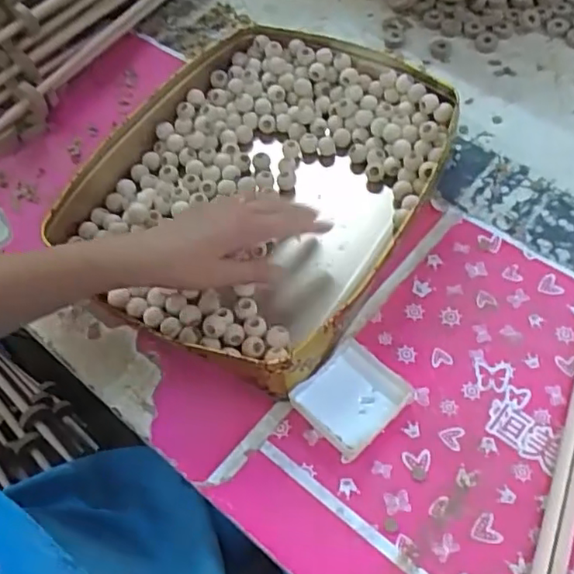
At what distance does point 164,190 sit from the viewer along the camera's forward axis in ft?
2.029

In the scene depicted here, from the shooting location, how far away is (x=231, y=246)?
49.2cm

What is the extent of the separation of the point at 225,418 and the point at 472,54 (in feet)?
1.721

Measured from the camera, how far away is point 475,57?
0.729m

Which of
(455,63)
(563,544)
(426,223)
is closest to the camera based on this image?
(563,544)

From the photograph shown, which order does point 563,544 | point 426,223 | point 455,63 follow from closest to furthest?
point 563,544 < point 426,223 < point 455,63

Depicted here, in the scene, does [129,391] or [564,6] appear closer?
[129,391]

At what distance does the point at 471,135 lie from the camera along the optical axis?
2.153 ft

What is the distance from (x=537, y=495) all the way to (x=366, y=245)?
0.252m

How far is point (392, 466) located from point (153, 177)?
366 mm

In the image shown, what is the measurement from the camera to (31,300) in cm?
48.2

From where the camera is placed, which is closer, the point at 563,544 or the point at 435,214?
the point at 563,544

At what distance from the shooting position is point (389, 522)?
1.491 ft

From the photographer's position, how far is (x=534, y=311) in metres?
0.538

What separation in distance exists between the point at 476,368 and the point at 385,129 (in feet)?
0.849

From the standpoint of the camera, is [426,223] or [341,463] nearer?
[341,463]

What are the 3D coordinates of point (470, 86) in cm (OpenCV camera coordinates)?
(21.0, -23.0, 70.3)

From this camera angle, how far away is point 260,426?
494 millimetres

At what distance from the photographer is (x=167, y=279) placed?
474 mm

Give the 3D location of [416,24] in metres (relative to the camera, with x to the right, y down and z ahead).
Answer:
(0.165, -0.334, 0.779)

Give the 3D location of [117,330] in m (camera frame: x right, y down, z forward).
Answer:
(-0.155, 0.040, 0.562)

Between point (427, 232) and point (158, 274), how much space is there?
0.262m

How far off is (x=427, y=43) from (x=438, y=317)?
0.386 m
